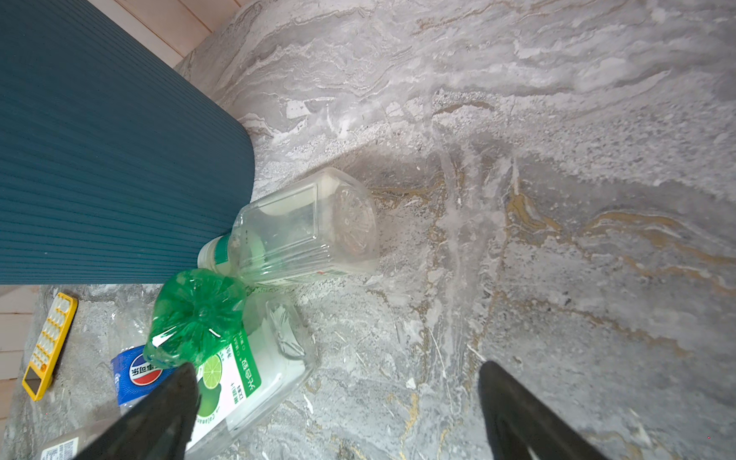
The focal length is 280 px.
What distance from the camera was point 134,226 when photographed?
0.20 meters

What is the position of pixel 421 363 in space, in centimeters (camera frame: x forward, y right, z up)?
(18.2, 3.1, -7.7)

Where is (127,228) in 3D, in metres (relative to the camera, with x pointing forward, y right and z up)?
(0.191, -0.179, 0.001)

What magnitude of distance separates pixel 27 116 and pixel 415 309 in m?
0.24

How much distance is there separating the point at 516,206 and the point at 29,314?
93.4 cm

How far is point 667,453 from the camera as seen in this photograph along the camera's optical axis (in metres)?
0.14

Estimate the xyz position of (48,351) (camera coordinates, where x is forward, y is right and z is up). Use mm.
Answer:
(395, -501, -180)

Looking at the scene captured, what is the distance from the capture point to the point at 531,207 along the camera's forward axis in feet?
0.57

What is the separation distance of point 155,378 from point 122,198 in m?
0.17

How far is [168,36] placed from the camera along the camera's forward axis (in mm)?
423

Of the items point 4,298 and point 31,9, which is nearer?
point 31,9

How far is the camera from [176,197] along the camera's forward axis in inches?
8.29

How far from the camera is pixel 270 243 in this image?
0.584 ft

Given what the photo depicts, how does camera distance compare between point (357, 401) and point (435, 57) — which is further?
point (435, 57)

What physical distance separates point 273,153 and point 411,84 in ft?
0.48

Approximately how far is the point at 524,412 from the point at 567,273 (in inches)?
4.25

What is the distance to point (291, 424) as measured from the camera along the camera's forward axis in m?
0.21

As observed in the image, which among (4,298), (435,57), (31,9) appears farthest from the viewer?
(4,298)

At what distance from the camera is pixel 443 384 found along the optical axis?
6.91 inches

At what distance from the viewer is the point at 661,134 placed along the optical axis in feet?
0.52

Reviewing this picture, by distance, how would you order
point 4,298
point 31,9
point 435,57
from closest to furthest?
point 31,9 → point 435,57 → point 4,298

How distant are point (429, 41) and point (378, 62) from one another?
0.04 metres

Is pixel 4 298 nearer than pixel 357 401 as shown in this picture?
No
